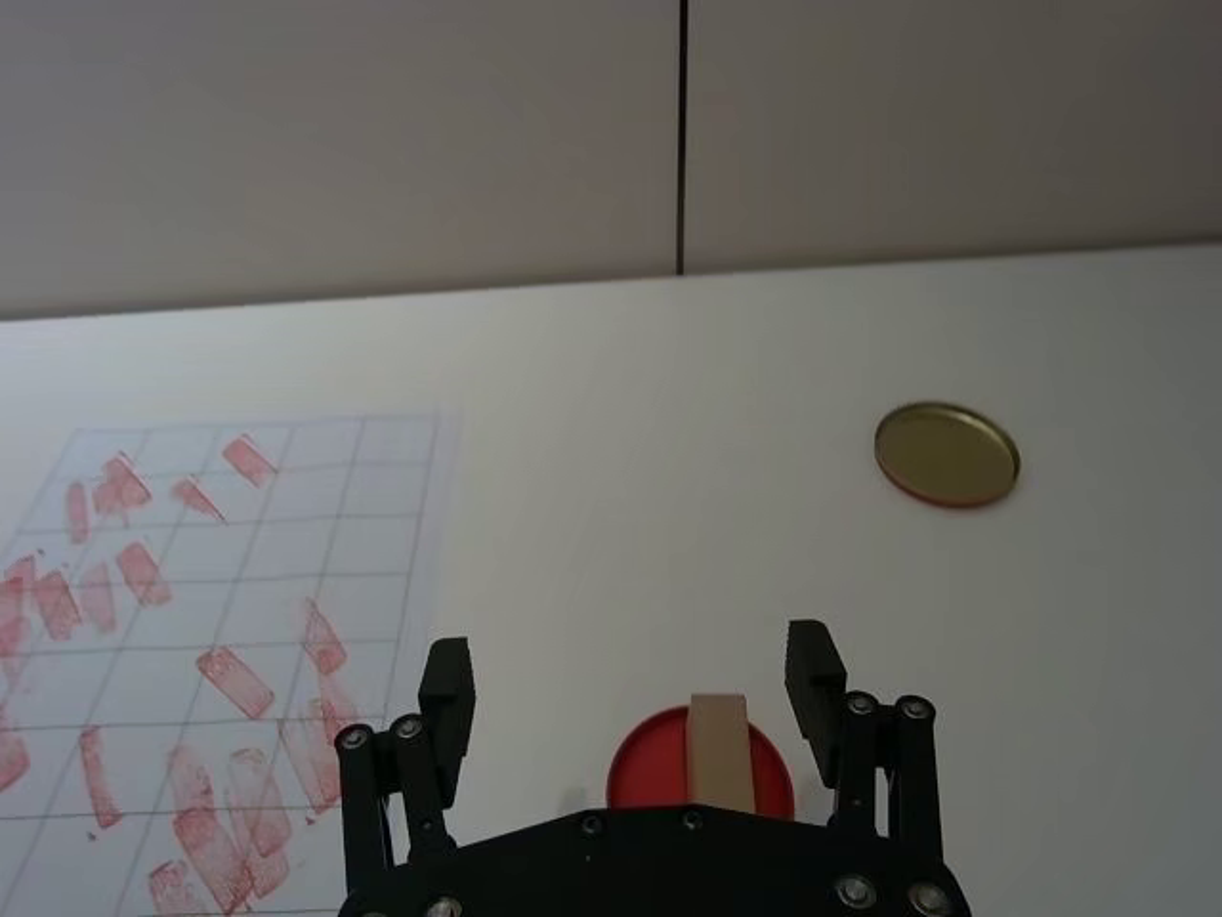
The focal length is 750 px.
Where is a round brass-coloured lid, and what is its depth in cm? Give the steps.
Location: (944, 453)
Edge pixels: (877, 455), (1018, 455)
Size in pixels = 1018 - 877 = 141 px
True size: about 6.7 cm
Distance from the camera = focal length * true size / size in pixels = 750 * 6.7 / 141 = 35.6 cm
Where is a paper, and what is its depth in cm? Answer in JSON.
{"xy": [214, 587], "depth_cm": 33.3}
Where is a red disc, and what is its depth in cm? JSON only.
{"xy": [646, 774], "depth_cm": 26.9}
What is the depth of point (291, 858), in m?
0.259
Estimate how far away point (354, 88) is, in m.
0.383
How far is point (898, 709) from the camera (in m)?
0.151
